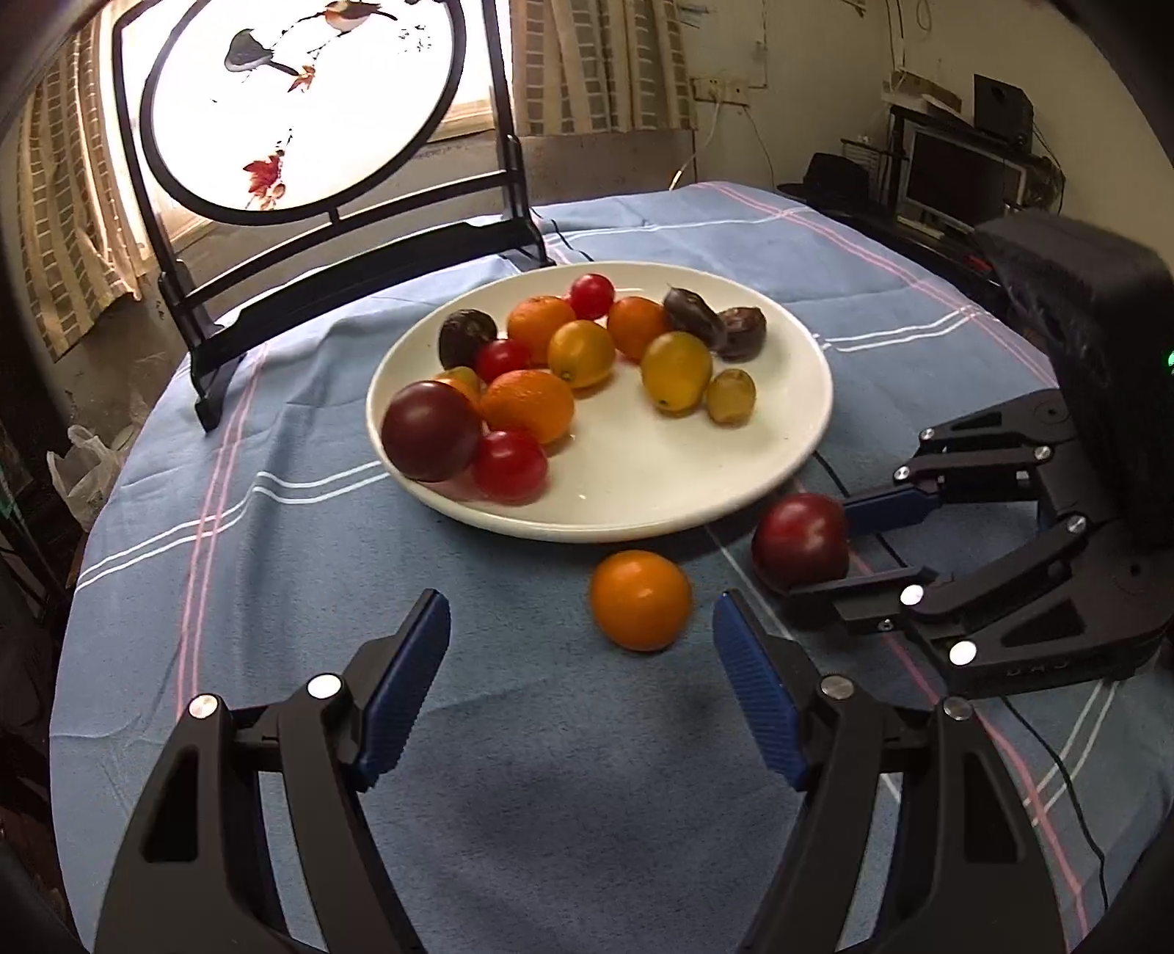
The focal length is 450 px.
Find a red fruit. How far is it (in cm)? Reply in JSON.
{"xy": [800, 538], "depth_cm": 13.9}
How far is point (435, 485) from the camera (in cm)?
19.2
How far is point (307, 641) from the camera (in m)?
0.161
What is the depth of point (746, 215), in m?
0.514
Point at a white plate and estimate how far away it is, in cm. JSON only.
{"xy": [633, 472], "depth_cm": 20.7}
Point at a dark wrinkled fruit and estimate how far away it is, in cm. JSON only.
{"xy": [467, 329], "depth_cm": 24.0}
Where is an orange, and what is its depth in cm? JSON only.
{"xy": [642, 597], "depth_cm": 13.9}
